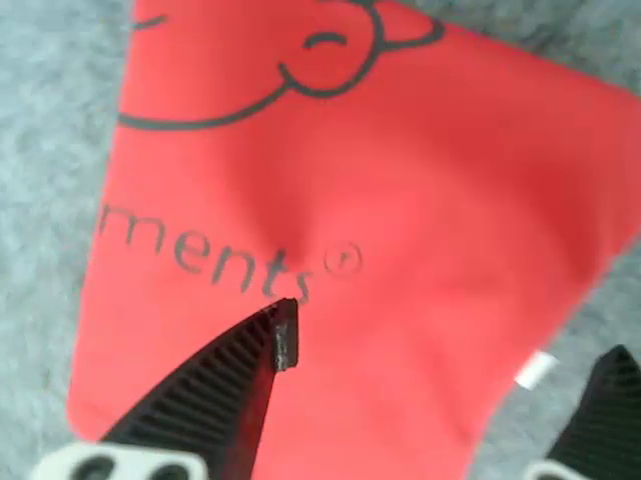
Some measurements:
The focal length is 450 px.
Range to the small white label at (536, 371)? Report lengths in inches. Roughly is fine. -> 8 inches
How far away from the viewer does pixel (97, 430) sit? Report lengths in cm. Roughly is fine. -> 23 centimetres
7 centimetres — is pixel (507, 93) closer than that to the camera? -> Nope
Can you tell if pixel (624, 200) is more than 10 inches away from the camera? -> Nope
